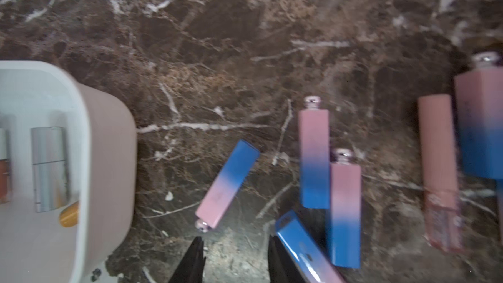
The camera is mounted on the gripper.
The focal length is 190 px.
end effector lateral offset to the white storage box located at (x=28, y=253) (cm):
left by 22.4
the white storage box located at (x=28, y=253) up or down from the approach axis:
down
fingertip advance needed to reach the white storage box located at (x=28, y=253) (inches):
2.3
